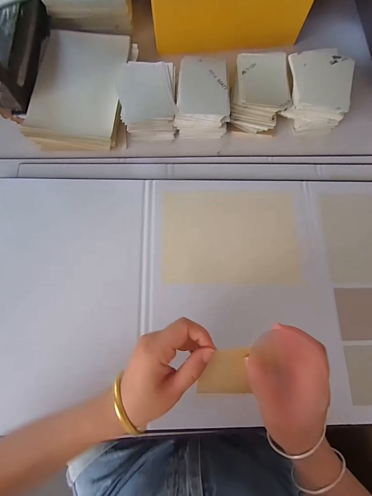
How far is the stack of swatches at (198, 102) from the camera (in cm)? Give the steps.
Endpoints: (206, 57), (201, 139)
True size ≈ 15.0 cm
Size in the image = √((206 − 201)² + (139 − 57)²) = 82 px
Focal length ≈ 240 px
Depth = focal length × true size / size in the image = 240 × 15.0 / 82 = 43.9 cm
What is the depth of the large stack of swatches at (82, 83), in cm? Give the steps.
Endpoints: (74, 31), (74, 150)
True size ≈ 23.2 cm
Size in the image = 150 − 31 = 119 px
Depth = focal length × true size / size in the image = 240 × 23.2 / 119 = 46.8 cm
